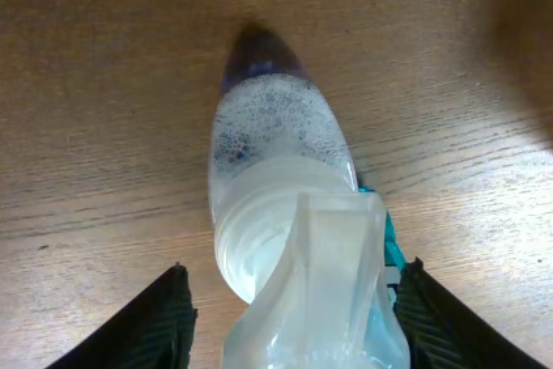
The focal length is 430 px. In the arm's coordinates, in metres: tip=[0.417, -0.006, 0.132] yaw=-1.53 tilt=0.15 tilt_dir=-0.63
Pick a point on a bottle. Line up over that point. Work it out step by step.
Bottle: at (332, 228)
Going straight down, the gripper lands at: (294, 287)
Error right in the picture ≈ 0.006 m
Error up in the picture ≈ 0.022 m
Picture right, in the arm's axes = (cos(yaw), sin(yaw)) = (cos(-1.53), sin(-1.53)) = (0.041, -0.999)
Picture up, in the arm's axes = (-sin(yaw), cos(yaw)) = (0.999, 0.041)
Move = error right × picture right + error up × picture up = 0.006 × (0.041, -0.999) + 0.022 × (0.999, 0.041) = (0.022, -0.005) m
Goal = tip + move = (0.417, -0.006) + (0.022, -0.005) = (0.439, -0.011) m
Length of the move = √(0.022² + (-0.005)²) = 0.023 m
Lined up before the move (within 0.02 m)? 0.023 ≥ 0.02, so no
